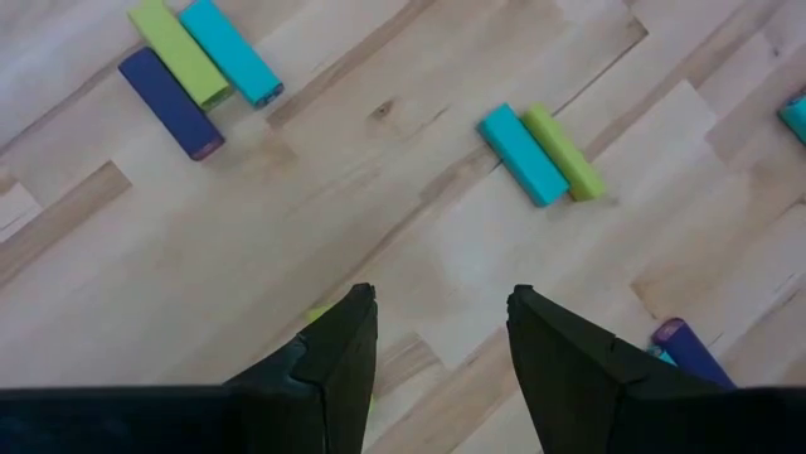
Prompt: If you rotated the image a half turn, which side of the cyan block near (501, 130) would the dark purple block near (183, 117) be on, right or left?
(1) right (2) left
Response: (1)

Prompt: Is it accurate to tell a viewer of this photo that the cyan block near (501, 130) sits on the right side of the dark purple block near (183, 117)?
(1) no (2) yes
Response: (2)

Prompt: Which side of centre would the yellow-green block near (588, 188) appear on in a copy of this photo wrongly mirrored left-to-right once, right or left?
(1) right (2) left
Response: (2)

